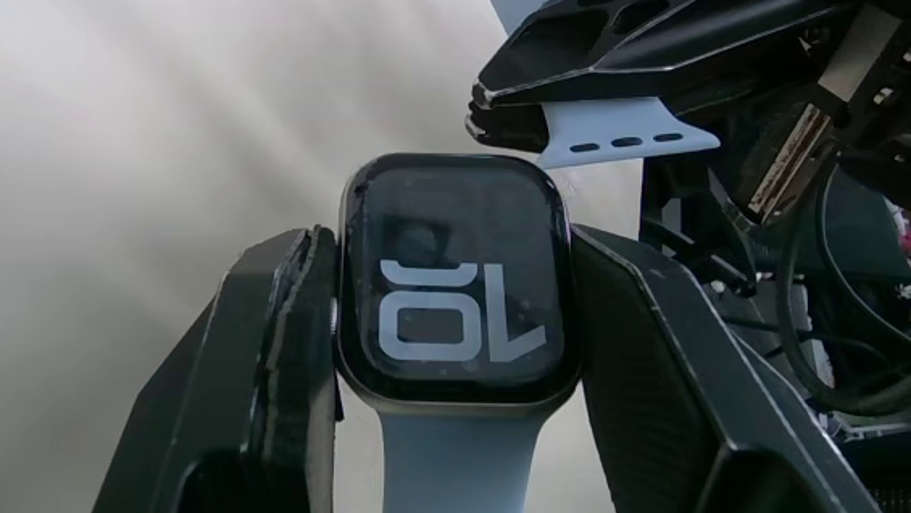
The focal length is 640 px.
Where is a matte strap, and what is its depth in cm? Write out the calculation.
Pixel: (457, 471)
Edge pixels: (384, 502), (523, 505)
Apparent size = √((523 − 384)² + (505 − 502)²) = 139 px
True size ≈ 2.0 cm
Depth = focal length × true size / apparent size = 640 × 2.0 / 139 = 9.2 cm
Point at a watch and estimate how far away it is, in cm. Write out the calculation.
Pixel: (457, 337)
Edge pixels: (342, 372), (579, 372)
Apparent size = 579 − 342 = 237 px
True size ≈ 3.1 cm
Depth = focal length × true size / apparent size = 640 × 3.1 / 237 = 8.4 cm
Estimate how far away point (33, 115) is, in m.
0.117
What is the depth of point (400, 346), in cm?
8.4
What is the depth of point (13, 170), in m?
0.112
